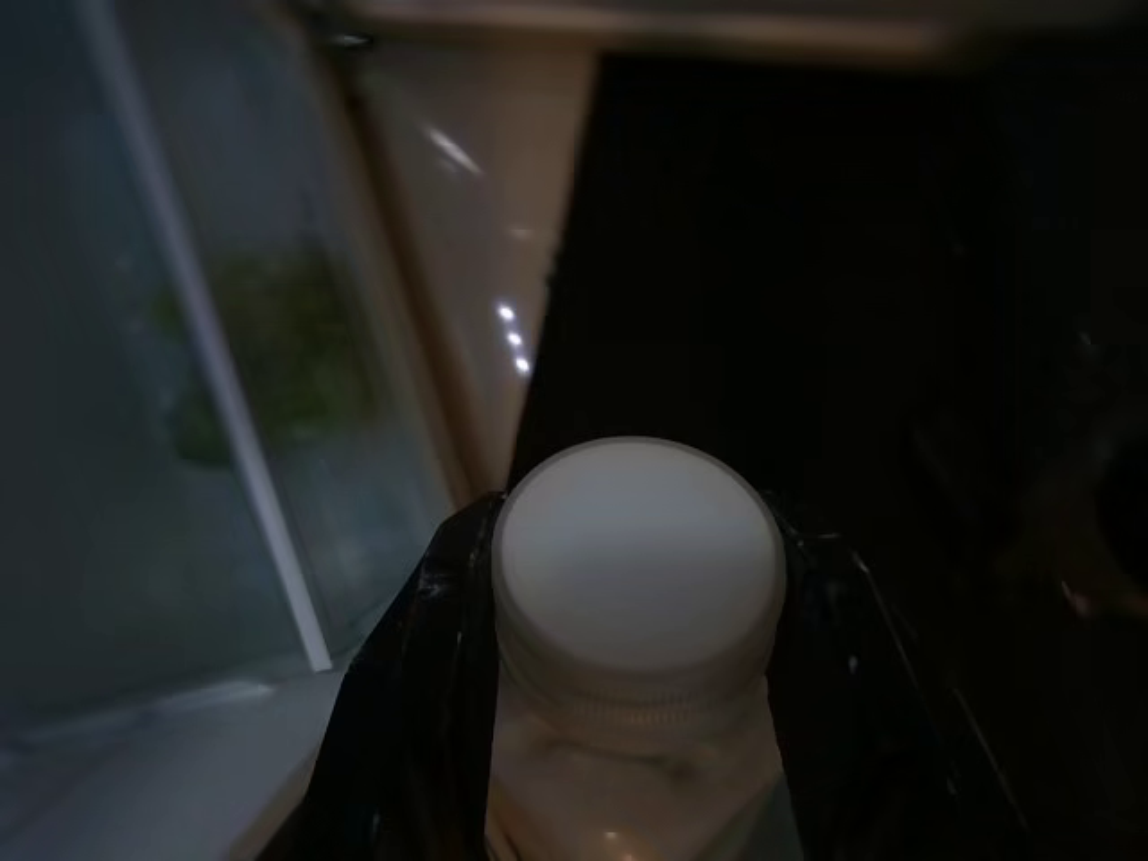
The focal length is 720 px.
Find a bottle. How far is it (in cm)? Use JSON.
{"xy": [639, 573], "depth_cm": 8.3}
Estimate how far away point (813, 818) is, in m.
0.074
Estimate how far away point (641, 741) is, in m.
0.082
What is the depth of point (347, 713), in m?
0.067
